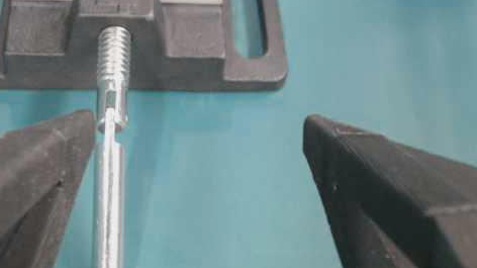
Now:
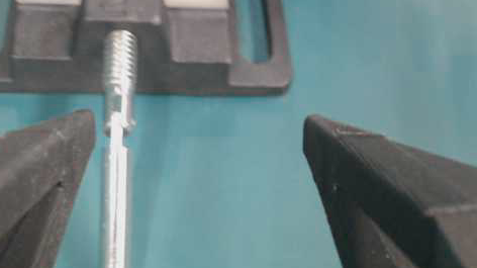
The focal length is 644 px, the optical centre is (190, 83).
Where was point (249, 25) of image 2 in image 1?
[244, 21]
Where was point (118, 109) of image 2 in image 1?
[112, 105]
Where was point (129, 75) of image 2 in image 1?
[123, 71]
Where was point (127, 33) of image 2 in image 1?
[121, 29]
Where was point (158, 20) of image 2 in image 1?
[152, 16]
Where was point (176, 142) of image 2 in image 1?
[171, 138]
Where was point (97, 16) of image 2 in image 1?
[91, 12]
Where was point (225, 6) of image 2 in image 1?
[220, 1]
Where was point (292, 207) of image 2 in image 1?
[288, 203]
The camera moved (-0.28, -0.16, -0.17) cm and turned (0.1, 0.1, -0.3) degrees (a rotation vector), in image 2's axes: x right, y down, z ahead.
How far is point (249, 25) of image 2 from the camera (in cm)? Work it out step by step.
Same point in image 1: (244, 21)
Lens distortion: small
With the camera's turn undone = (244, 21) rotated by (-0.1, -0.1, 0.3) degrees = (243, 22)
Shift in x = 243 − 249 = -6 px, too small to triangulate
Depth by eye ≈ 34.1 cm
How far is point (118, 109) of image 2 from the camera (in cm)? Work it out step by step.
Same point in image 1: (112, 105)
Lens distortion: small
With the camera's turn undone = (112, 105) rotated by (-0.1, -0.1, 0.3) degrees = (111, 106)
Shift in x = 111 − 118 = -7 px, too small to triangulate
Depth by eye ≈ 24.8 cm
